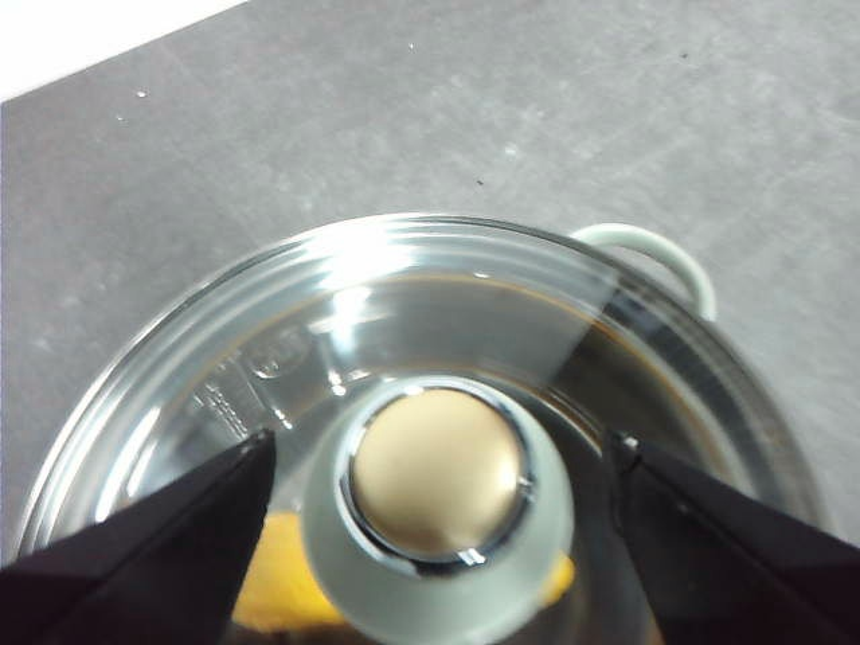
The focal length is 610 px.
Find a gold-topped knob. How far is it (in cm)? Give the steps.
Position in the image: (437, 464)
Edges: (400, 548), (475, 398)
Apparent size = sqrt((475 - 400)^2 + (548 - 398)^2) = 168 px
Physical size: about 3.8 cm
Depth = focal length * physical size / apparent size = 610 * 3.8 / 168 = 13.8 cm
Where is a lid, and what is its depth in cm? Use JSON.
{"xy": [356, 305], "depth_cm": 24.7}
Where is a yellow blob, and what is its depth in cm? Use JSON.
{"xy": [282, 598], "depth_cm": 22.4}
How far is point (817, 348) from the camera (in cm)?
37.3
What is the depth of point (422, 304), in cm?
25.3
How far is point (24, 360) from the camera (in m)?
0.367
